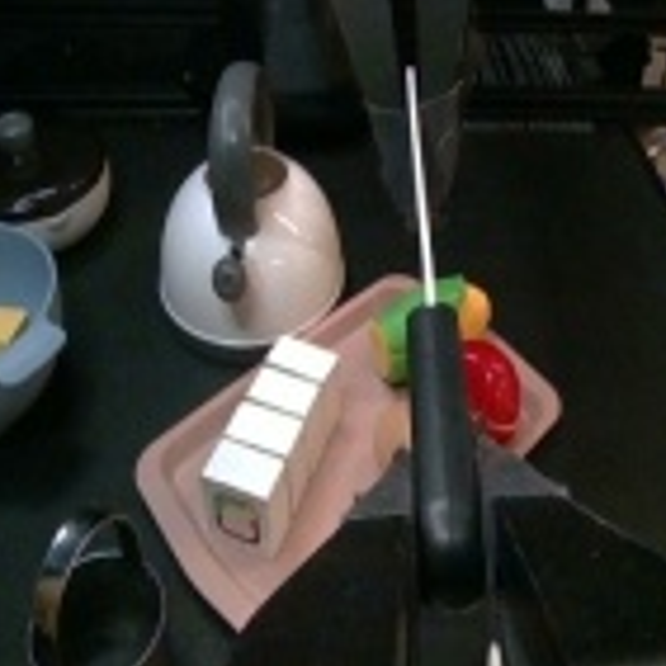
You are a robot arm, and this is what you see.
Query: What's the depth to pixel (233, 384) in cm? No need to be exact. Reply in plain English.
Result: Estimated at 45cm.
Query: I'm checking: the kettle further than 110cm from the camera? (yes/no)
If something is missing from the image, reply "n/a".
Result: No.
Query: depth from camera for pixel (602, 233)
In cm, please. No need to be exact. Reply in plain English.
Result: 56cm from the camera.
